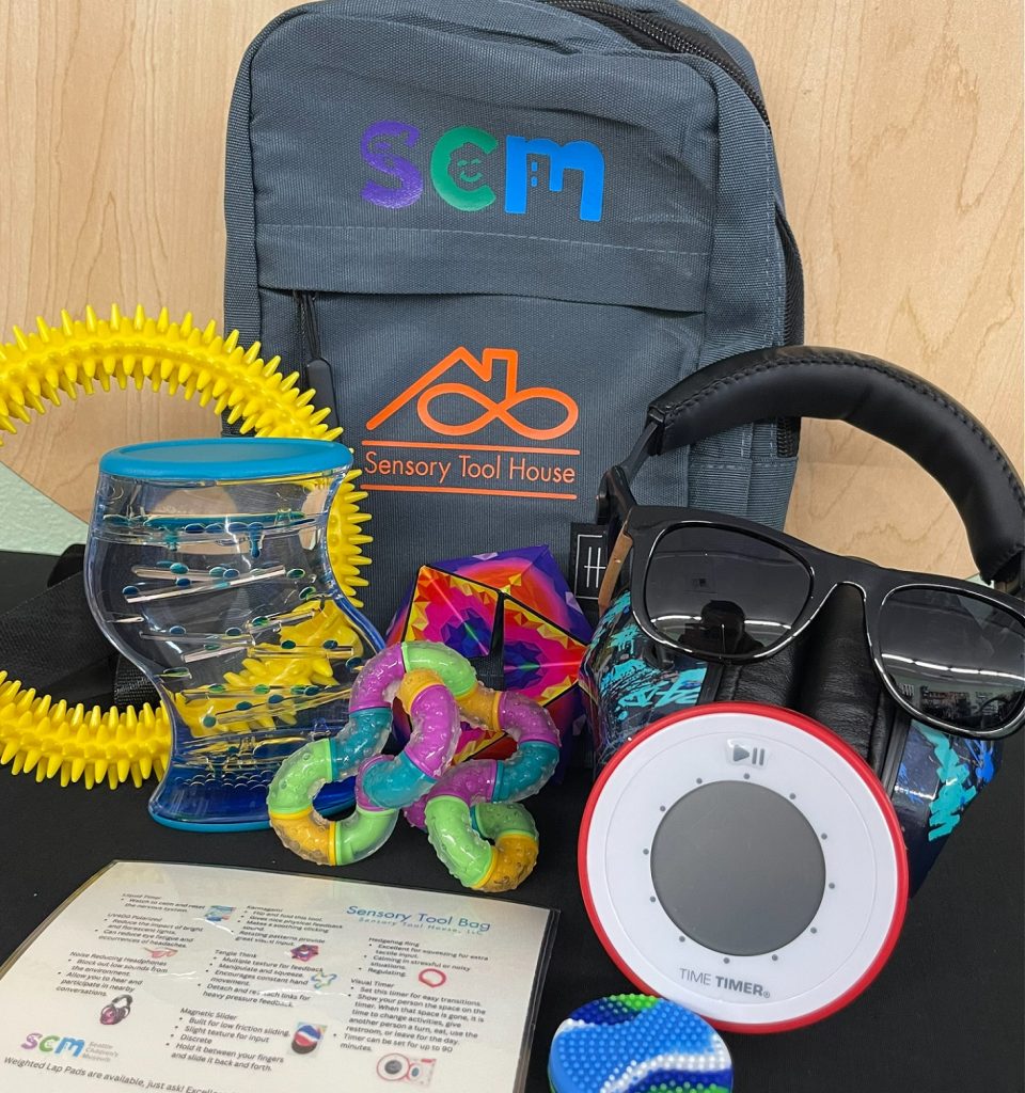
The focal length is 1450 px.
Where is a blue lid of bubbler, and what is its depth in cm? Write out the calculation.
Pixel: (226, 458)
Edge pixels: (99, 462), (351, 456)
Size in the image = √((351 − 99)² + (462 − 456)²) = 252 px
Actual size ≈ 8.0 cm
Distance from the camera = focal length × actual size ÷ size in the image = 1450 × 8.0 ÷ 252 = 46.0 cm
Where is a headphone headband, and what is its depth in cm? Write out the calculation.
Pixel: (867, 411)
Edge pixels: (696, 371), (1024, 493)
Size in the image = √((1024 − 696)² + (493 − 371)²) = 350 px
Actual size ≈ 12.5 cm
Distance from the camera = focal length × actual size ÷ size in the image = 1450 × 12.5 ÷ 350 = 51.8 cm
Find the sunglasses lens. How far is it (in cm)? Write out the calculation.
Pixel: (724, 590)
Edge pixels: (645, 580), (806, 601)
Size in the image = √((806 − 645)² + (601 − 580)²) = 162 px
Actual size ≈ 4.9 cm
Distance from the camera = focal length × actual size ÷ size in the image = 1450 × 4.9 ÷ 162 = 43.9 cm
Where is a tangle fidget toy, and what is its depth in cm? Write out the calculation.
Pixel: (422, 771)
Edge pixels: (271, 783), (555, 764)
Size in the image = √((555 − 271)² + (783 − 764)²) = 285 px
Actual size ≈ 8.9 cm
Distance from the camera = focal length × actual size ÷ size in the image = 1450 × 8.9 ÷ 285 = 45.3 cm
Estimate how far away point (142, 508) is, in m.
0.464
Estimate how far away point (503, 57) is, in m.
0.525
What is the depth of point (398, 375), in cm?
55.6
